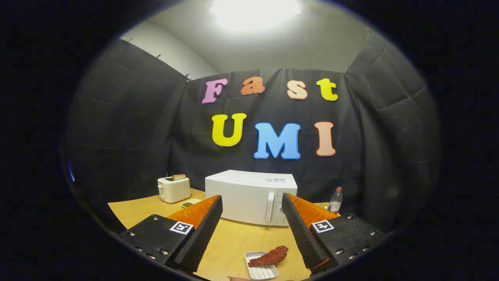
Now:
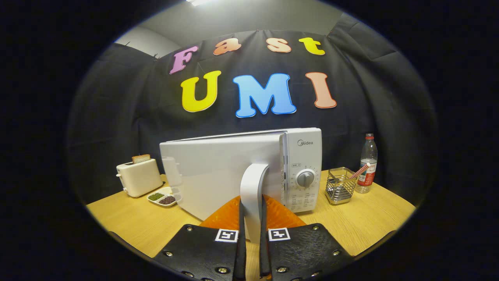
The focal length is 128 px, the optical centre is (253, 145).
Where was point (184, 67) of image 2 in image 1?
[215, 100]
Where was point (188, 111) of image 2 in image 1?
[217, 144]
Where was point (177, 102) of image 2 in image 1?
[207, 133]
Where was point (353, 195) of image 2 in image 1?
hidden
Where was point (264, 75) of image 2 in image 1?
[280, 124]
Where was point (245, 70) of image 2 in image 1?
[266, 115]
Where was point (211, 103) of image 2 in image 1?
[236, 142]
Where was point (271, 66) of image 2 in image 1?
[287, 113]
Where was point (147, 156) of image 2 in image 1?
[184, 175]
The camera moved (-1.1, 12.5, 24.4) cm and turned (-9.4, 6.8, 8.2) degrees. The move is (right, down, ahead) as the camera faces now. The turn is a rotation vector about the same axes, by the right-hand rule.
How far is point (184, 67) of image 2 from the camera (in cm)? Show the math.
Same point in image 1: (215, 100)
Lens distortion: too large to triangulate
Depth by eye ≈ 71.9 cm
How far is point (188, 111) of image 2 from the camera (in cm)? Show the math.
Same point in image 1: (217, 144)
Lens distortion: too large to triangulate
Depth by eye ≈ 71.4 cm
